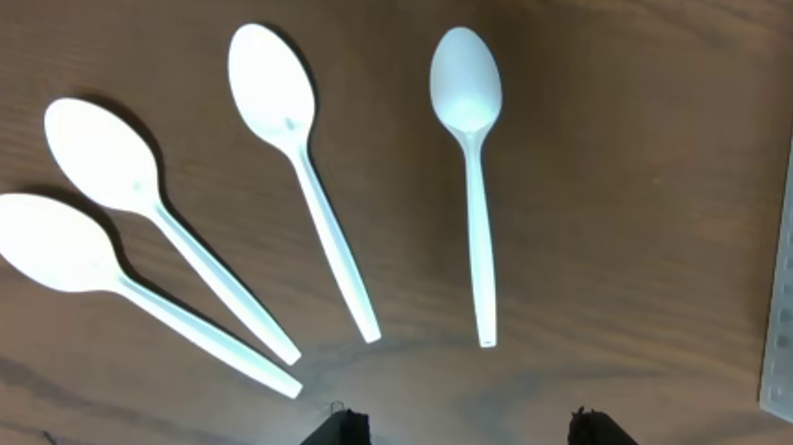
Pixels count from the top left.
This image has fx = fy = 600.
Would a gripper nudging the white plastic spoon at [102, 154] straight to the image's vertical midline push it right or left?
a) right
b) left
a)

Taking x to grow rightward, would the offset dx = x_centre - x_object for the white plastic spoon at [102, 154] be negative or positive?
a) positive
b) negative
a)

